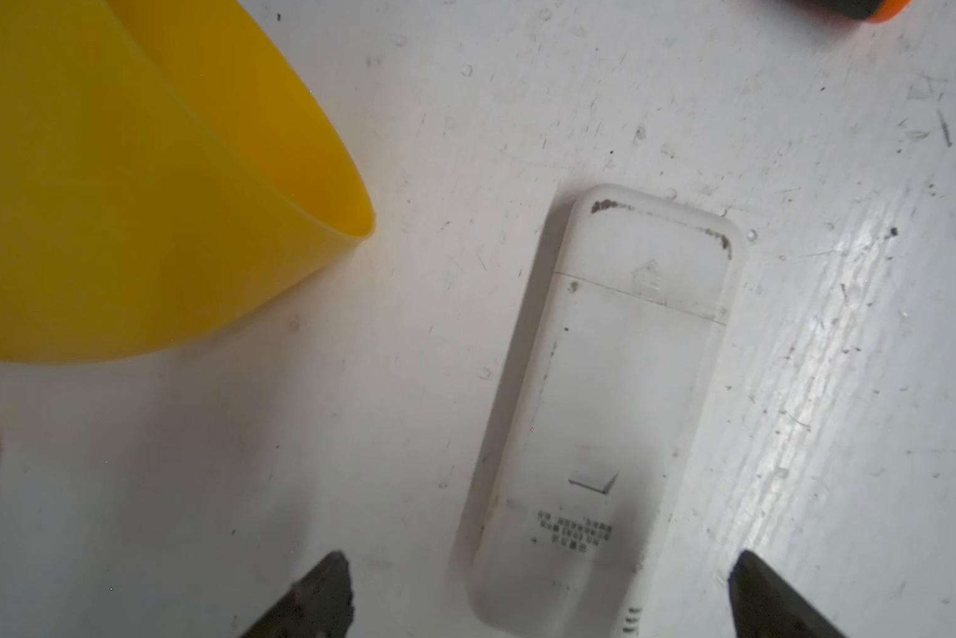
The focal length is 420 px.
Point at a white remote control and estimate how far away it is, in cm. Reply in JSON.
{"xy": [636, 312], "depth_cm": 12.4}
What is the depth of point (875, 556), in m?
0.134
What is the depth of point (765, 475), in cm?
13.6
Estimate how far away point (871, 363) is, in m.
0.134
